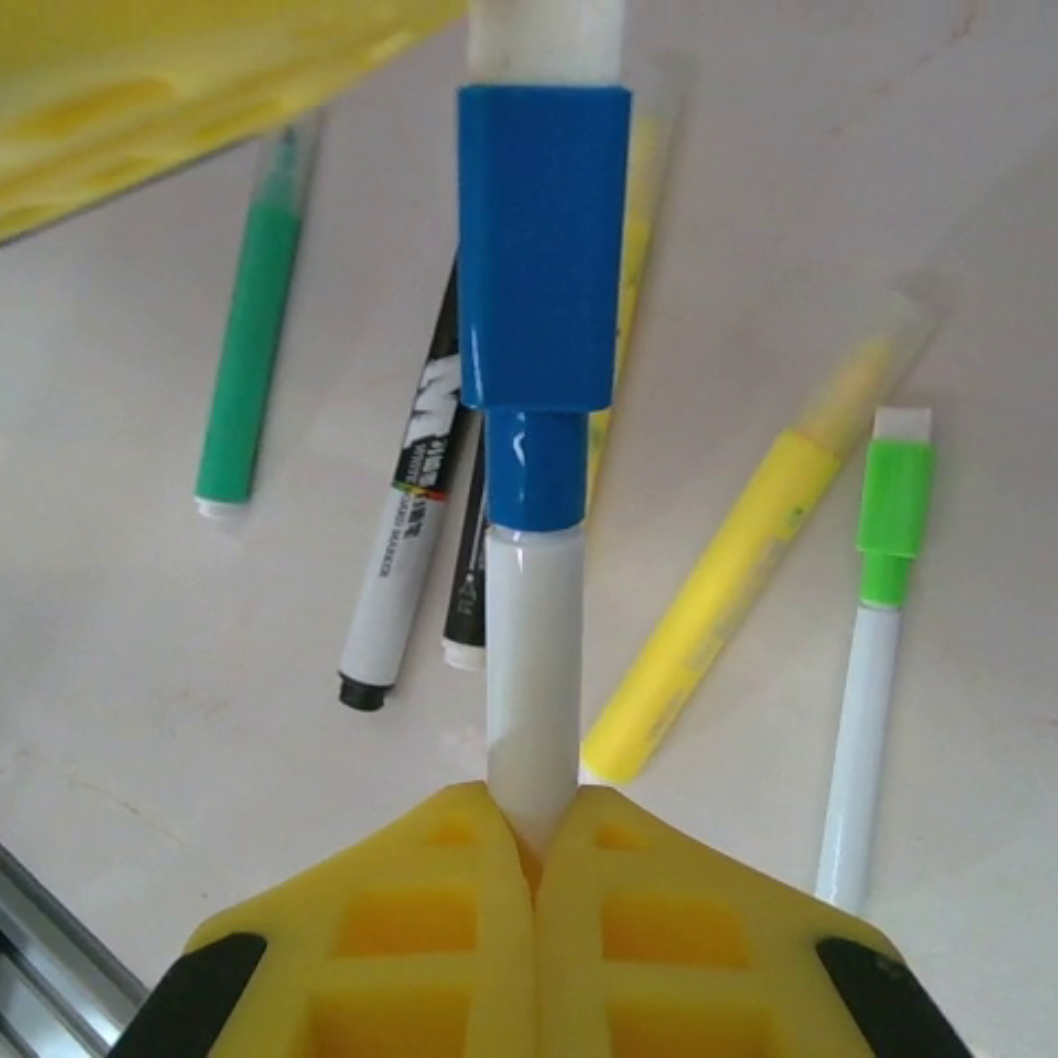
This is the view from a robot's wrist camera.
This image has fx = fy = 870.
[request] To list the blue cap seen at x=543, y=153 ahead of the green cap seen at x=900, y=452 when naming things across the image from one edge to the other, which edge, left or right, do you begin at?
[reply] left
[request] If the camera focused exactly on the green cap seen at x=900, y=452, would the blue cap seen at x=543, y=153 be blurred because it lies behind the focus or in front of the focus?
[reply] in front of the focus
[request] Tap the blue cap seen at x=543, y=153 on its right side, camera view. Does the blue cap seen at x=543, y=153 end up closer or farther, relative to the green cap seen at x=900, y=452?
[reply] farther
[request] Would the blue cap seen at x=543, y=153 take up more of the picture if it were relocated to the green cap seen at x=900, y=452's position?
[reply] no
